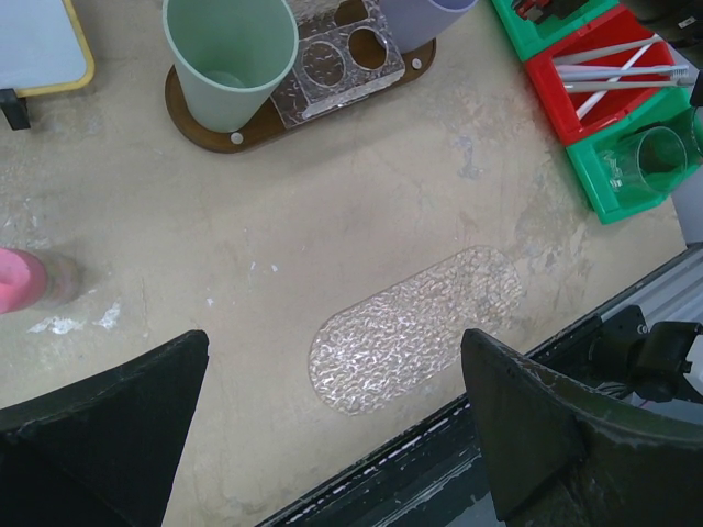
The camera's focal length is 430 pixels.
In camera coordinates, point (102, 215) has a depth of 38.5 cm.
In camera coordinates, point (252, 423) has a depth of 42.9 cm.
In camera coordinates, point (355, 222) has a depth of 47.5 cm.
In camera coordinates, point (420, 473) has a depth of 49.0 cm.
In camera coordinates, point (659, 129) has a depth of 53.3 cm.
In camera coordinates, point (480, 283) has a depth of 53.3 cm.
